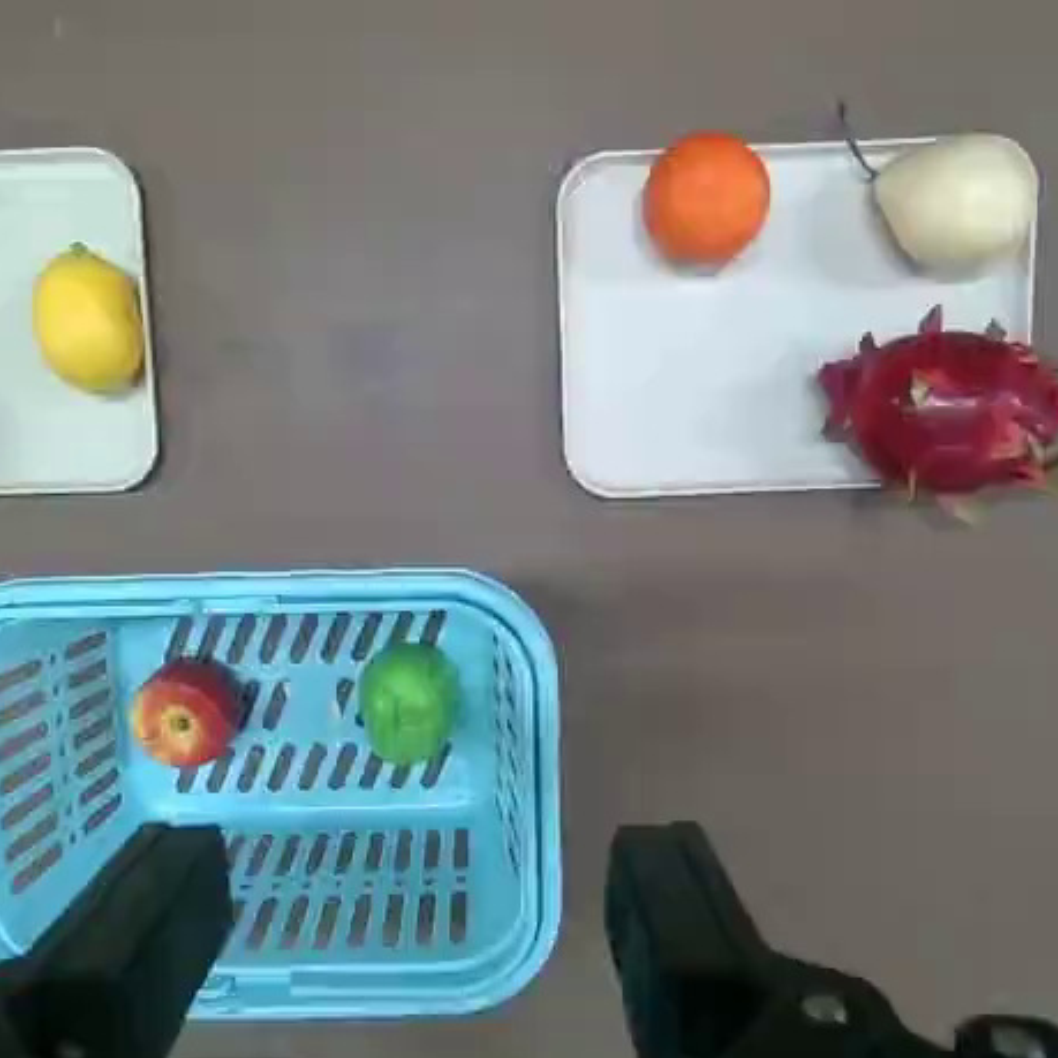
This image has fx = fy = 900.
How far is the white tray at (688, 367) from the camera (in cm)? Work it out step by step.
True span ~ 30.7 cm
Edges: (560, 327), (1030, 306)
Span in the image = sqrt((1030 - 560)**2 + (327 - 306)**2) = 470 px
Depth = focal length * true span / span in the image = 900 * 30.7 / 470 = 58.8 cm
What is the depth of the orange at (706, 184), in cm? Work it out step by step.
True span ~ 7.2 cm
Edges: (706, 132), (706, 263)
Span in the image = 263 - 132 = 131 px
Depth = focal length * true span / span in the image = 900 * 7.2 / 131 = 49.5 cm
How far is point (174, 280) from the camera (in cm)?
58.0
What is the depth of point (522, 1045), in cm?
65.7
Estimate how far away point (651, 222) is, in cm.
53.4
